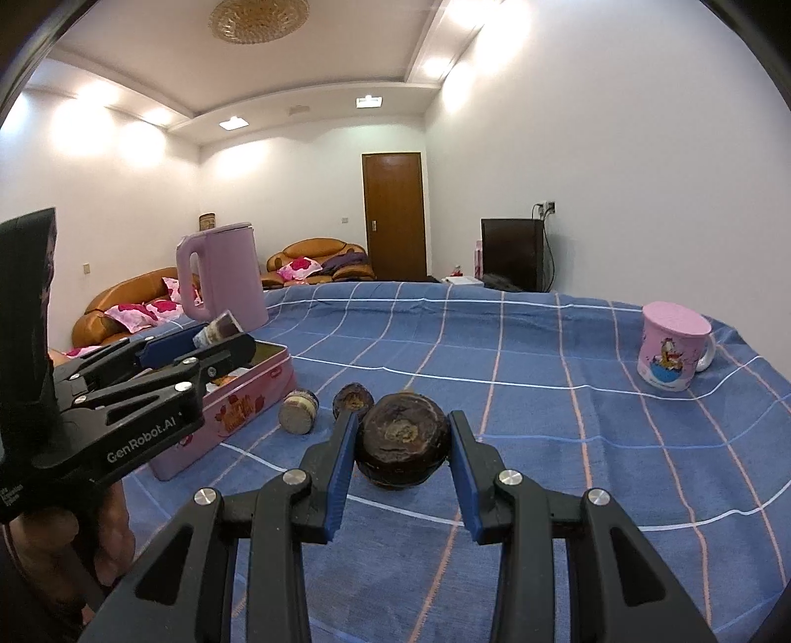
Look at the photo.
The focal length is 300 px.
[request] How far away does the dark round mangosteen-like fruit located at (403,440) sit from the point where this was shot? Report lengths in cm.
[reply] around 10.2 centimeters
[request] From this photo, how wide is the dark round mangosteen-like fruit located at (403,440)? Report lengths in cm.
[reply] around 3.8 centimeters
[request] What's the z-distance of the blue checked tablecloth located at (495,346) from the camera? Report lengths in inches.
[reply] around 16.1 inches
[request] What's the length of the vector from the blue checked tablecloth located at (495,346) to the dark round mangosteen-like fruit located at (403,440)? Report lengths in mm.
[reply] around 334 millimeters
